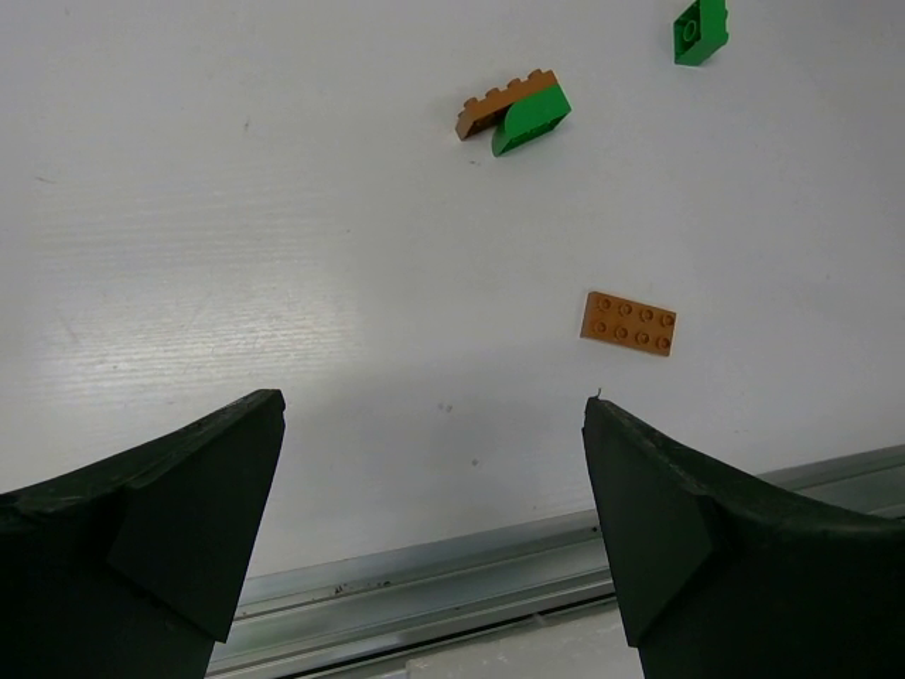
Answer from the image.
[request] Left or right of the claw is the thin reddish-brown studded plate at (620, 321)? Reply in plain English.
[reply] To grasp the thin reddish-brown studded plate at (620, 321), the jaws have to slide right.
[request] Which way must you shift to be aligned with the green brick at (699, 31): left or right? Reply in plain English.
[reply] To grasp the green brick at (699, 31), the jaws have to slide right.
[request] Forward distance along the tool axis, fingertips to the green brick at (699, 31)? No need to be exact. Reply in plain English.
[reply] To be level with the green brick at (699, 31), the gripper must still advance 321mm.
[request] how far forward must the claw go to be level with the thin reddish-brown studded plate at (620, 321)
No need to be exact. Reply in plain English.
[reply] In the gripper's forward direction, the gap from the tips to the thin reddish-brown studded plate at (620, 321) measures 169mm.
